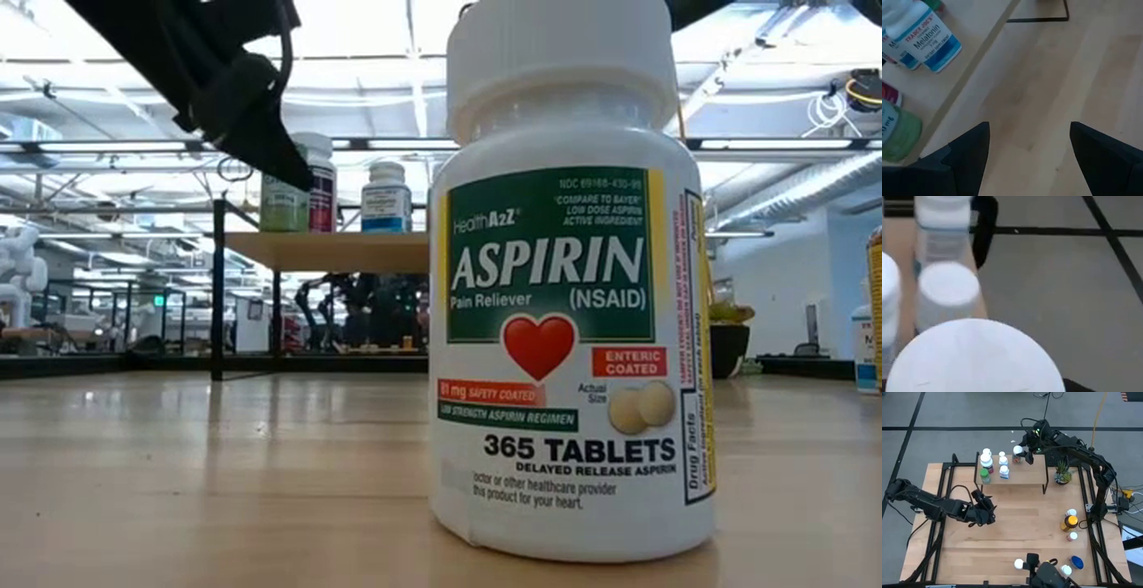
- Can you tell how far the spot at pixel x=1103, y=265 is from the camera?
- 201 cm
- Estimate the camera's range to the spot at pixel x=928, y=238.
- 24 cm
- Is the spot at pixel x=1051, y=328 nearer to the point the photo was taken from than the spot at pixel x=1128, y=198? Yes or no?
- yes
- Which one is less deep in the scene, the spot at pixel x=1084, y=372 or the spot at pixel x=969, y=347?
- the spot at pixel x=969, y=347
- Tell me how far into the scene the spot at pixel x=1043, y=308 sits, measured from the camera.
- 169 cm
